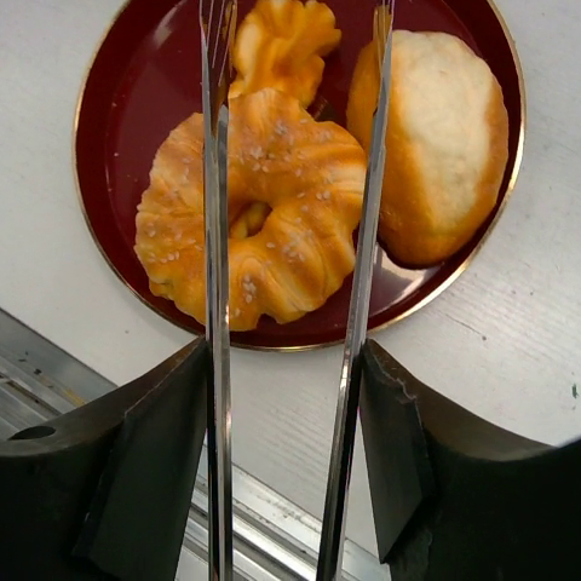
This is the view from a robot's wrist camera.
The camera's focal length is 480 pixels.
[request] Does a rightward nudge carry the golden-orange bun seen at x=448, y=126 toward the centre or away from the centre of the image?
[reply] Away from the centre
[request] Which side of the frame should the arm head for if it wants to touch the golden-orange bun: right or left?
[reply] Right
